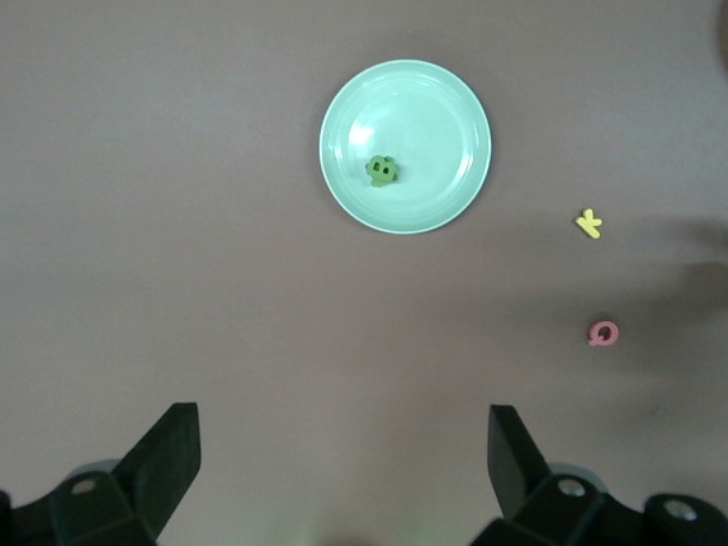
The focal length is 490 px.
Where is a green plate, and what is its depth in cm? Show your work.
Location: (405, 111)
Edge pixels: (405, 60), (405, 233)
Apparent size = 233 − 60 = 173 px
Actual size ≈ 19.9 cm
Distance from the camera = focal length × actual size ÷ apparent size = 490 × 19.9 ÷ 173 = 56.4 cm
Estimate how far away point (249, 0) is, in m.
0.578
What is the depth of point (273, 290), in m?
0.636
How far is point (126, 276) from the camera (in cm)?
64.3
